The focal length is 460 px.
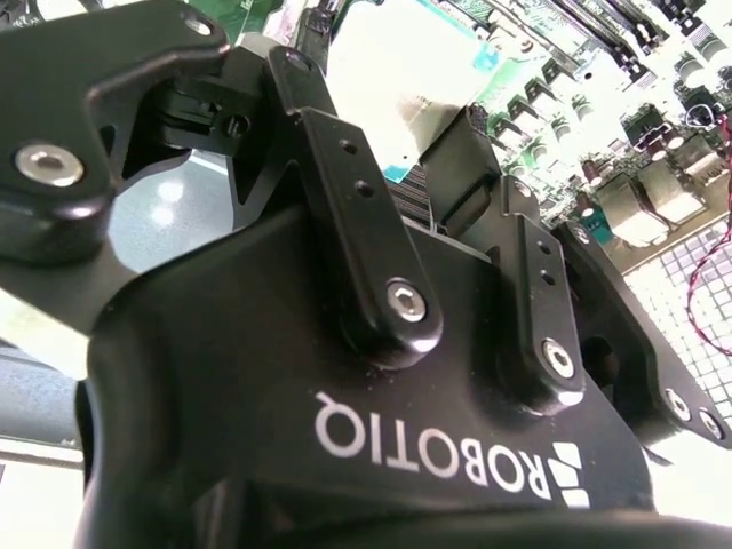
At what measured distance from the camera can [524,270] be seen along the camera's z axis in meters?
0.100

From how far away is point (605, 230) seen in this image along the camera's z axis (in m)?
0.261

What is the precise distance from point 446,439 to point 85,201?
62 millimetres

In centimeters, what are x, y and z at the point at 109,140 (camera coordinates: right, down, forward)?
(-4.9, -2.6, 8.7)

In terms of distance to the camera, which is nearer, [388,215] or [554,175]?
[388,215]

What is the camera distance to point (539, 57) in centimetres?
19.3

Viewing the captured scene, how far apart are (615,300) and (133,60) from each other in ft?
0.411

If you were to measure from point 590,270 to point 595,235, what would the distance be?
0.523ft

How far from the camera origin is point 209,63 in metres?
0.103

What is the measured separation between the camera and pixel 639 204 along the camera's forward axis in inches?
8.86

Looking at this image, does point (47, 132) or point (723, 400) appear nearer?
point (47, 132)

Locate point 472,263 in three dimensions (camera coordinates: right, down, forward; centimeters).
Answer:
(2.5, -0.2, 10.5)

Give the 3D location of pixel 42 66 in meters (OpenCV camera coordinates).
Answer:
(-0.052, -0.033, 0.072)

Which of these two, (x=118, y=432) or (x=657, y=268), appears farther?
(x=657, y=268)

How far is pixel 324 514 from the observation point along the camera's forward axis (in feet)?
0.176

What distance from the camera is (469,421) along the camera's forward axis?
0.074 meters

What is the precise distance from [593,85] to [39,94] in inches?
8.32

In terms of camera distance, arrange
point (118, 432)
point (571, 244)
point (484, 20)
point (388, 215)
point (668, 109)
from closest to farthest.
point (118, 432), point (388, 215), point (571, 244), point (484, 20), point (668, 109)

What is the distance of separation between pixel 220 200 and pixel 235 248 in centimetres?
15.6

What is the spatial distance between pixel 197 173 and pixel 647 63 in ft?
0.687

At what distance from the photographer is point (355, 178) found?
3.50 inches

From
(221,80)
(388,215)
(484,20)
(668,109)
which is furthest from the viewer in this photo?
(668,109)

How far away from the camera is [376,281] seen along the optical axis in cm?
7.2
